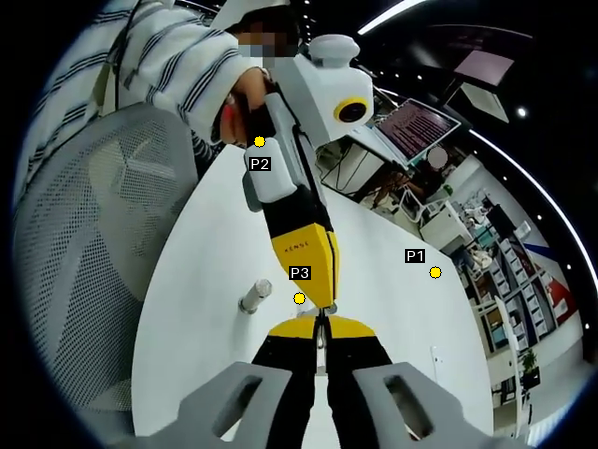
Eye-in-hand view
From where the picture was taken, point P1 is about 65 cm away.
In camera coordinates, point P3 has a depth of 28 cm.
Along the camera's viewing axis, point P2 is 9 cm out.
